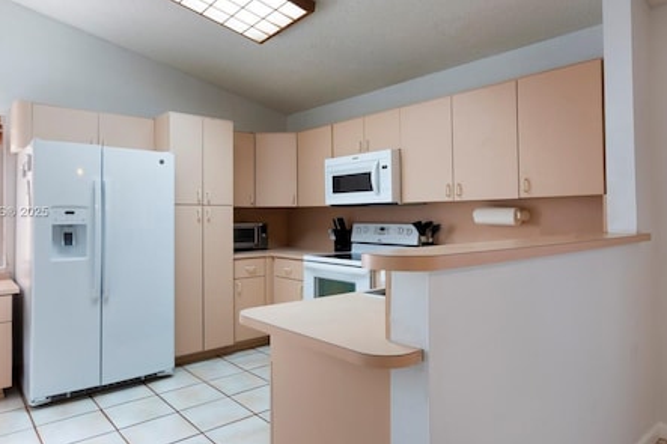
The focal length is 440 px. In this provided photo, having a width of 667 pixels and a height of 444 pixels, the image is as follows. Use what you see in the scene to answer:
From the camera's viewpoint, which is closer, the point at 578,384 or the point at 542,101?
the point at 578,384

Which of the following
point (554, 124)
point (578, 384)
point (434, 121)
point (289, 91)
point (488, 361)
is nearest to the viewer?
point (488, 361)

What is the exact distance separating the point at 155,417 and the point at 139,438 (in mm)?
253

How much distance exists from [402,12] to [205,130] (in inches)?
73.7

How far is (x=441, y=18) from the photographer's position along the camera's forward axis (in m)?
2.65

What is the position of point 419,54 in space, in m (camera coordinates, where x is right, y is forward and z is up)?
(0.63, 3.15, 1.22)

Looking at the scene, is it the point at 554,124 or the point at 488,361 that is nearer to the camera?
the point at 488,361

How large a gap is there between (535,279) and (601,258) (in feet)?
1.97

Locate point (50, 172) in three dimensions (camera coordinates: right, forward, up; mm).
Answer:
(-1804, 2792, 320)

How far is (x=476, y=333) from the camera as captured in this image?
1160mm

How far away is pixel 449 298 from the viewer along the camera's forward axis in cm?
108

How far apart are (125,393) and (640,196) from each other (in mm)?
3323

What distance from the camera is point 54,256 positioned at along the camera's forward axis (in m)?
2.83

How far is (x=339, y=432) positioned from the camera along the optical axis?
131 centimetres

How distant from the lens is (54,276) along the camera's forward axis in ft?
9.21

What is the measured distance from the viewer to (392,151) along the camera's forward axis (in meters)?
3.28

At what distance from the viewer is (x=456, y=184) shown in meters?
2.94

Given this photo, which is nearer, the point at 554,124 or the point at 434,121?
the point at 554,124

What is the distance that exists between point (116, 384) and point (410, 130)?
2809 millimetres

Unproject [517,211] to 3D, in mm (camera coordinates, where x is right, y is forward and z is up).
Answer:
(1191, 2808, 71)

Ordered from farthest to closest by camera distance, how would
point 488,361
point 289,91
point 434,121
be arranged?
point 289,91, point 434,121, point 488,361

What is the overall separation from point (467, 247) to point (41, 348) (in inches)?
108

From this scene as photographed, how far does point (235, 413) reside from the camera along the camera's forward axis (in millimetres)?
2658
